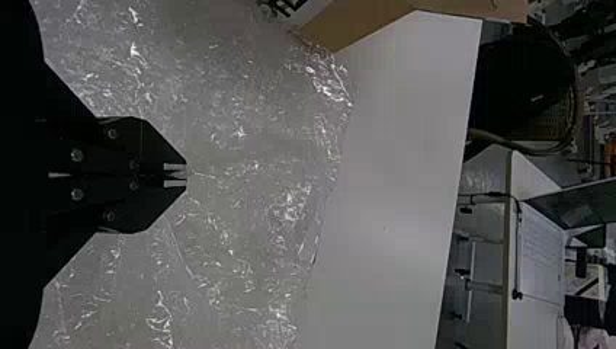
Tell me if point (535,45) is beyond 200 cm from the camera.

nope

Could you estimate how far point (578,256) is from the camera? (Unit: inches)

Around 38.4 in.

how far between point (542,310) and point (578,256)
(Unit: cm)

24.3 cm

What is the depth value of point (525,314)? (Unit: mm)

It's roughly 813 mm from the lens.

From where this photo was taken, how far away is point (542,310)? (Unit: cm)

About 88.0 cm.

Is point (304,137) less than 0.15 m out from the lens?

nope

